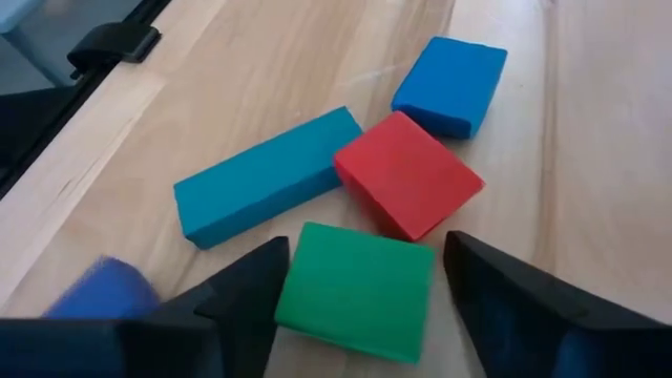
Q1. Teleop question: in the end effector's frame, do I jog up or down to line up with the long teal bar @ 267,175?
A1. Up

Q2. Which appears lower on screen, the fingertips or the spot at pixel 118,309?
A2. The spot at pixel 118,309

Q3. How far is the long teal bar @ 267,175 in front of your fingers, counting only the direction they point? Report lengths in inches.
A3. 0.3 in

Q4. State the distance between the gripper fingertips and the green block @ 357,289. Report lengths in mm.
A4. 32 mm

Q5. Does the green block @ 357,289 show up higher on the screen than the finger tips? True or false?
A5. False

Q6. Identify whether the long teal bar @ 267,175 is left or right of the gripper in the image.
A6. Left

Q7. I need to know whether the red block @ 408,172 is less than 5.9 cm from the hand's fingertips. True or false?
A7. True

